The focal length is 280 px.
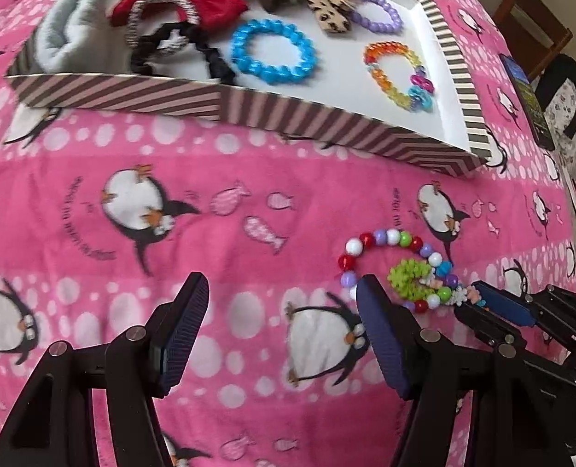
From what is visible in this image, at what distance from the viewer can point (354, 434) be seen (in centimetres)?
13.8

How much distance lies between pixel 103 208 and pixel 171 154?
4.8 cm

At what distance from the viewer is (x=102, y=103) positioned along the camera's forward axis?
0.125 metres

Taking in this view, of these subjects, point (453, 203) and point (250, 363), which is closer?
point (250, 363)

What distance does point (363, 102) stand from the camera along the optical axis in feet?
0.591

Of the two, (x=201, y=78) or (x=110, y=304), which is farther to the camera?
(x=201, y=78)

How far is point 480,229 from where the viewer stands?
192mm

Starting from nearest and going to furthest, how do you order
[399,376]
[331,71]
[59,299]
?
[399,376], [59,299], [331,71]

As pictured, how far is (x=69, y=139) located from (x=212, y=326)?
136 millimetres

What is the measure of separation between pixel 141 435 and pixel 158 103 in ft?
0.482

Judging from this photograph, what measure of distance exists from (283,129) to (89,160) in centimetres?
11.4

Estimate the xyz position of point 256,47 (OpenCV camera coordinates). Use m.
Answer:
(-0.021, -0.129, 0.166)

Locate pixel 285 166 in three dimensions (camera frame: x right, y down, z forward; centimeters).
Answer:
(-0.1, -3.8, 15.7)

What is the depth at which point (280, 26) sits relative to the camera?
16.7cm

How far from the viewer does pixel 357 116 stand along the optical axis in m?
0.131

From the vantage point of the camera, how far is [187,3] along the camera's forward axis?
0.444 ft

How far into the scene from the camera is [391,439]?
0.468 ft

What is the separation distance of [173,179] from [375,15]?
24.9cm

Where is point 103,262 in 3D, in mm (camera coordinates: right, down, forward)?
(-94, 17, 122)

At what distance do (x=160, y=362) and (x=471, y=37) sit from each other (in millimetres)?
455

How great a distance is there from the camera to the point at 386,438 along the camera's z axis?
0.466ft

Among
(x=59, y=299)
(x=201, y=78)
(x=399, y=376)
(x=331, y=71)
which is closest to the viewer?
(x=399, y=376)

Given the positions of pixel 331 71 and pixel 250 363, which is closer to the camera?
pixel 250 363
